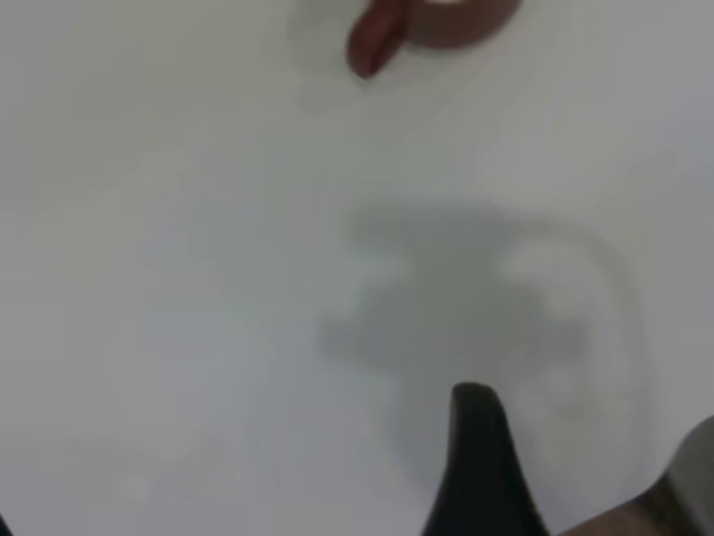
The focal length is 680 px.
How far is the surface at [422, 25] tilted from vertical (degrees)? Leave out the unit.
4
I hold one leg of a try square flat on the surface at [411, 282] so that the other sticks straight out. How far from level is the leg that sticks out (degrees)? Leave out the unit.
90
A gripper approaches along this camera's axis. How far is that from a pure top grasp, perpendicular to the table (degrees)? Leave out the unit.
9
